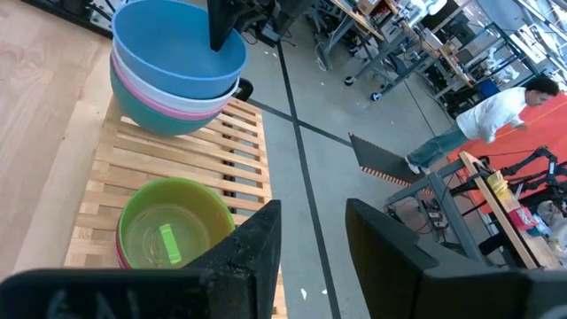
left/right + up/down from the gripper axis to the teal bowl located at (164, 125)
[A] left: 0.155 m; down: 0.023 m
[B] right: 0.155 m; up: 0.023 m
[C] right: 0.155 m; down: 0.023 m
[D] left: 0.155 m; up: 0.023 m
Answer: A
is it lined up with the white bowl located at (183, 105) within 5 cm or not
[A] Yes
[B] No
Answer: B
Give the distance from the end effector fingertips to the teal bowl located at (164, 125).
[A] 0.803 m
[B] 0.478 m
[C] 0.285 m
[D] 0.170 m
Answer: C
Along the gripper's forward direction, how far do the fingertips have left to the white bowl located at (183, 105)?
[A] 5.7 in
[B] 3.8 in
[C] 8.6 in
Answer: C
